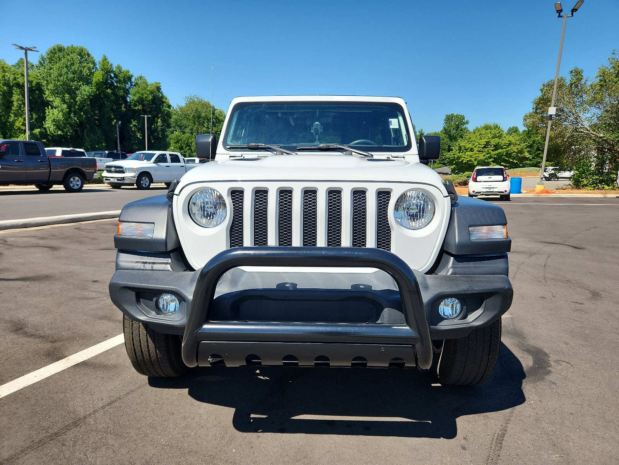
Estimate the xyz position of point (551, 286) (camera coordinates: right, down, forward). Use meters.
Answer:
(2.98, 0.66, 5.78)

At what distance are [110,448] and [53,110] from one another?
53333 millimetres

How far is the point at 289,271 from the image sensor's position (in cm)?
248

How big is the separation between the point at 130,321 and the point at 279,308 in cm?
107

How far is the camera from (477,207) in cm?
265

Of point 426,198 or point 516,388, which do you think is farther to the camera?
point 516,388

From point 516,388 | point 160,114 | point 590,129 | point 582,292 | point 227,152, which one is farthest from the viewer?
point 160,114

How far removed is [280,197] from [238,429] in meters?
1.29

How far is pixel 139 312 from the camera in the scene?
2479mm

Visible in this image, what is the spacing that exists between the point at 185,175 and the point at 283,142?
1.34 metres

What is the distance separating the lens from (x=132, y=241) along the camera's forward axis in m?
2.62

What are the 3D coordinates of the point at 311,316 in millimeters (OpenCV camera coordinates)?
(10, 406, 2283)

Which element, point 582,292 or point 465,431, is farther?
point 582,292

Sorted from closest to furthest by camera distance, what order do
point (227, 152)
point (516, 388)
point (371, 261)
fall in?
1. point (371, 261)
2. point (516, 388)
3. point (227, 152)

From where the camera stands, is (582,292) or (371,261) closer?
(371,261)

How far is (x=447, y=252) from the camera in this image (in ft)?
8.46

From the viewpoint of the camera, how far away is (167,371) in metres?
2.97

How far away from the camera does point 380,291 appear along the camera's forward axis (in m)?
2.32

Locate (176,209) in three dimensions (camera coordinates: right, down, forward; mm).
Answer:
(-746, -132, 2641)

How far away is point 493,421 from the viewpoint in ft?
8.76

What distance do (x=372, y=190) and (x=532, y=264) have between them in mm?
5406

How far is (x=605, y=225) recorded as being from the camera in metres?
11.8

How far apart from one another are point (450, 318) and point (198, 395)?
1624mm
